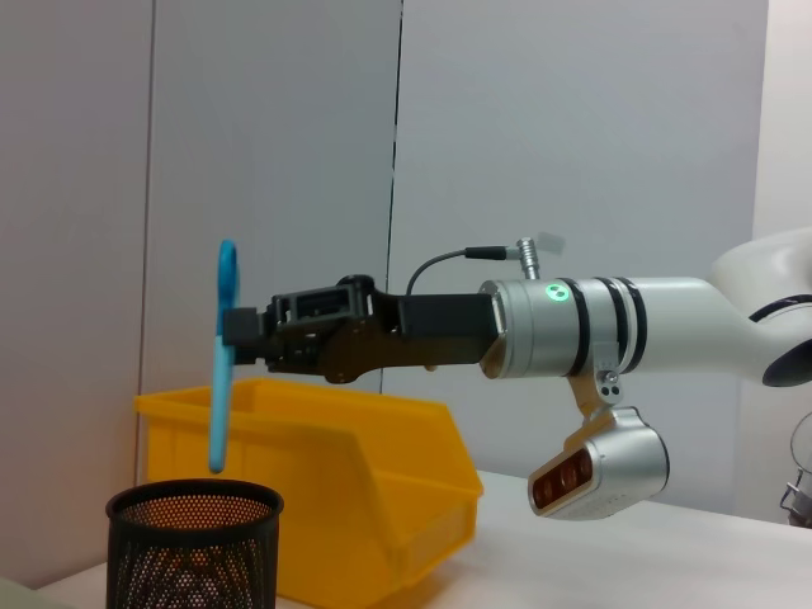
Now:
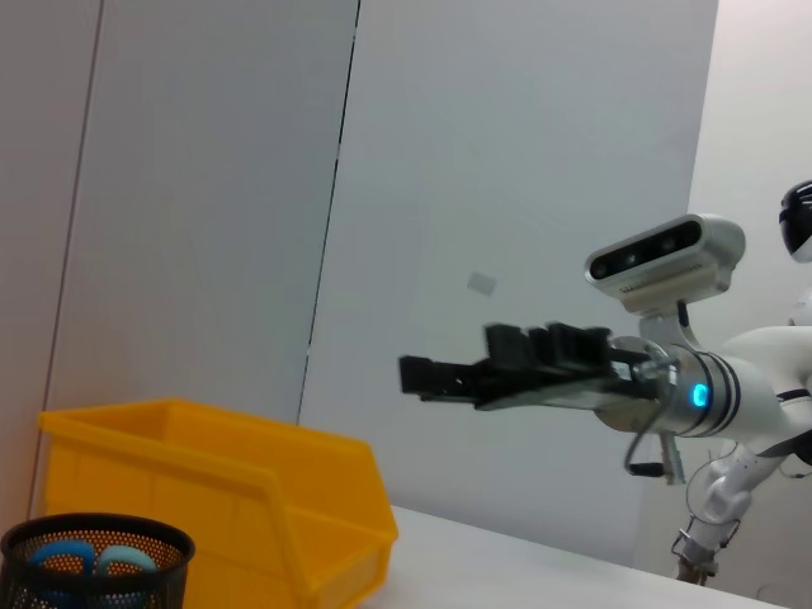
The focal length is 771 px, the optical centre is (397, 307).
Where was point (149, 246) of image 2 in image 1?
[221, 234]
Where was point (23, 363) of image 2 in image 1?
[116, 352]
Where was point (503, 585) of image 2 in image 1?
[595, 537]
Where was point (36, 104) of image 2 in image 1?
[102, 106]
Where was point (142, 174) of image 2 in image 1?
[208, 165]
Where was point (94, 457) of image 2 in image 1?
[188, 433]
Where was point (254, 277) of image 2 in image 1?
[324, 257]
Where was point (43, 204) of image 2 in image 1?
[119, 201]
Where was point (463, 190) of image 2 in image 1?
[524, 151]
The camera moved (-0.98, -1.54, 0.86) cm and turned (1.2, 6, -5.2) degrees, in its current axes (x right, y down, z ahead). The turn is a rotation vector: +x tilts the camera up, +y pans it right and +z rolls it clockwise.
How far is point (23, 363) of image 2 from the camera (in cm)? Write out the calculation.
Match in image 1: (116, 352)
Lens distortion: small
Without the rotation = (116, 352) rotated by (-1.2, -6, 5.2) degrees = (16, 340)
Disparity in y = 340 - 363 = -23 px
Pixels from centre = 340 - 307 = 33 px
Depth = (focal length * move down - pixels from centre * move ahead) / disparity = (771 * (-1.54) - 33 * 0.86) / (-23) = (-1187.34 - 28.38) / (-23) = -1215.72 / (-23) = 52.9 cm
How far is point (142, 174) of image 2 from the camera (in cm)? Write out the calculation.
Match in image 1: (208, 165)
Lens distortion: small
Without the rotation = (208, 165) rotated by (-1.2, -6, 5.2) degrees = (134, 157)
Disparity in y = 157 - 174 = -17 px
Pixels from centre = 157 - 307 = -150 px
Depth = (focal length * move down - pixels from centre * move ahead) / disparity = (771 * (-1.54) - (-150) * 0.86) / (-17) = (-1187.34 - (-129)) / (-17) = -1058.34 / (-17) = 62.3 cm
